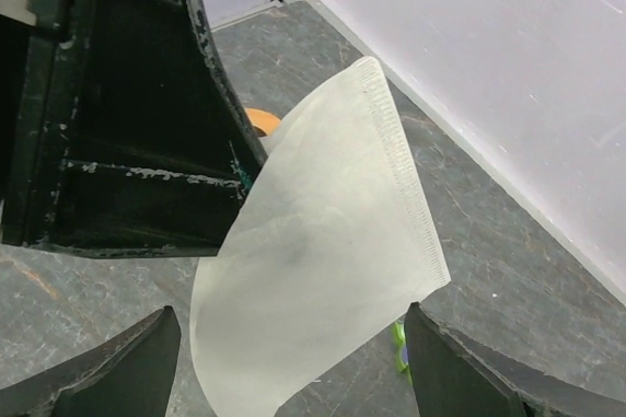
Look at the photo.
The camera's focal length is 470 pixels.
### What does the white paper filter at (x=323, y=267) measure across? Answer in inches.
~3.9 in.

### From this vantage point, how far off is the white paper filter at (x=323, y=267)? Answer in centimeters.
~16.2 cm.

